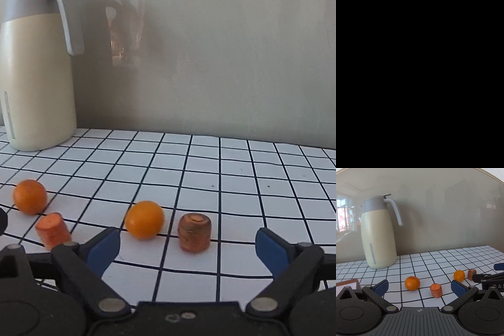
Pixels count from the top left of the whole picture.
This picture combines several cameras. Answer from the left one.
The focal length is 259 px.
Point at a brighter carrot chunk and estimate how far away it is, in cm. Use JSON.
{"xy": [52, 230], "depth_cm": 19.7}
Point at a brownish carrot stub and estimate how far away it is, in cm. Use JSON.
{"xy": [194, 233], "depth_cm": 20.6}
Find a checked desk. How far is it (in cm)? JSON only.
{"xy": [265, 177], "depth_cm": 33.0}
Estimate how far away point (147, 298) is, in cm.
17.3
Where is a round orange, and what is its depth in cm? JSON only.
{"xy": [144, 220], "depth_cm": 21.4}
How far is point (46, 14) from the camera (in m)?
0.29
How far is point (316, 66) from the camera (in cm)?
38.0
